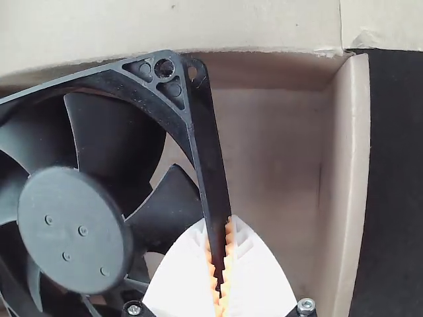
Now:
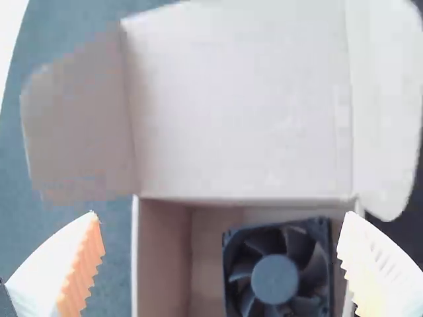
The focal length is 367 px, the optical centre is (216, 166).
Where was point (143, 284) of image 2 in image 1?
out of view
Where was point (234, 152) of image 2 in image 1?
out of view
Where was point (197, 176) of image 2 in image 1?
[26, 47]
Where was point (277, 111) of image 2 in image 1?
out of view
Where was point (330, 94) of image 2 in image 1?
out of view
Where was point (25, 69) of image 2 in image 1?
out of view
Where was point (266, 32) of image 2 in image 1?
out of view
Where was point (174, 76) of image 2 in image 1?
out of view
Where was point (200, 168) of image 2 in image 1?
[30, 30]
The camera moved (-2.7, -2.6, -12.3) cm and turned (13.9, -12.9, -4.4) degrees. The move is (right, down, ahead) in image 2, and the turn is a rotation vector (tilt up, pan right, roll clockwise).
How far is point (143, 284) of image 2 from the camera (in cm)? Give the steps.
In image 1: out of view, so can't triangulate
Estimated depth ~ 28.2 cm
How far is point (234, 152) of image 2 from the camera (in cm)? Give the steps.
In image 1: out of view, so can't triangulate
Estimated depth ~ 23.8 cm
